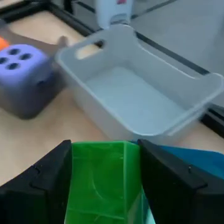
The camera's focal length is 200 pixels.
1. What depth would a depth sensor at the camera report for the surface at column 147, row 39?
Approx. 199.1 centimeters
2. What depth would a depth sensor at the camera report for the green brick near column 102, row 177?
Approx. 9.4 centimeters
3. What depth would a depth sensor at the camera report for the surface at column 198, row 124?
Approx. 31.1 centimeters
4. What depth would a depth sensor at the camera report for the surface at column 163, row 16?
Approx. 227.1 centimeters
